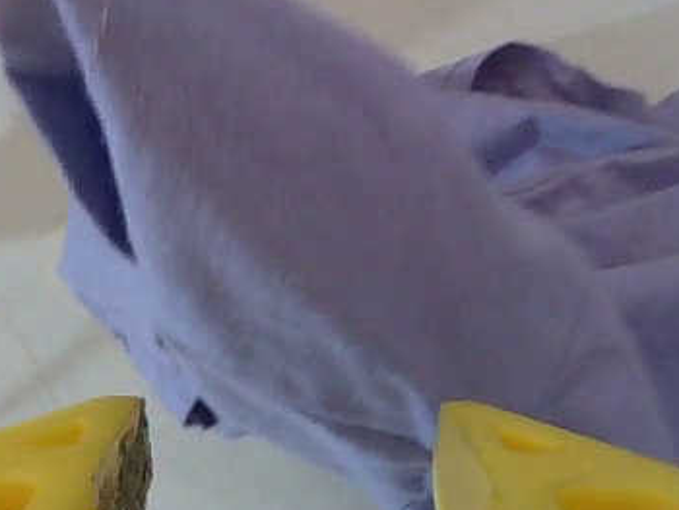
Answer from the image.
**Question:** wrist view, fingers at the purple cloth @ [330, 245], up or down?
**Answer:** up

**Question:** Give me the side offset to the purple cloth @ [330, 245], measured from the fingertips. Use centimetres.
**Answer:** right 0.5

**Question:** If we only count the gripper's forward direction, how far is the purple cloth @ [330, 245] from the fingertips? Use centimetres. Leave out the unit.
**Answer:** 1.9

